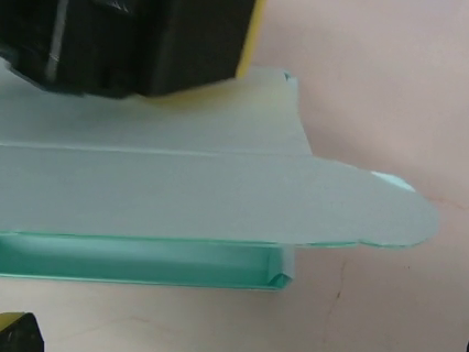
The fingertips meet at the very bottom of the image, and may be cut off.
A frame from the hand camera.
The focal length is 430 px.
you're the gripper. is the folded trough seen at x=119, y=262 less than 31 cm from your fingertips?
yes
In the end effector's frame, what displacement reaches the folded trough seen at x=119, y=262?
left: 6.6 cm; down: 5.7 cm; forward: 10.1 cm
